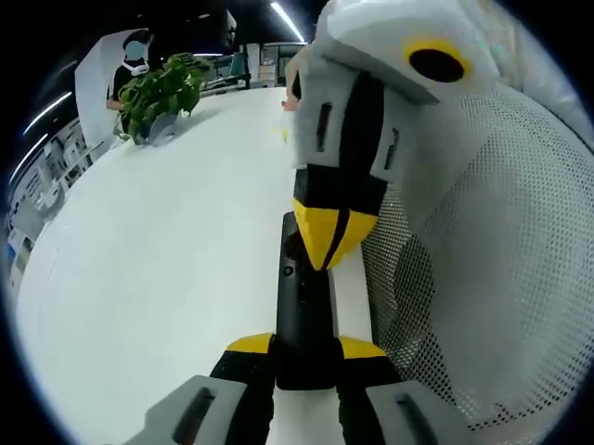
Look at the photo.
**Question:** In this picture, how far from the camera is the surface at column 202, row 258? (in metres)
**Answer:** 0.163

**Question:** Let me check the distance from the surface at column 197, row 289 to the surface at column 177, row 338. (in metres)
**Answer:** 0.046

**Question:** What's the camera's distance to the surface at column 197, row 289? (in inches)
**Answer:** 5.6

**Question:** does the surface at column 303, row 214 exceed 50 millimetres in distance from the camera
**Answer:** yep

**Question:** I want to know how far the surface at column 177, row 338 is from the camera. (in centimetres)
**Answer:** 11.2

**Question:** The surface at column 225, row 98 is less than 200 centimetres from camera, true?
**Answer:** yep

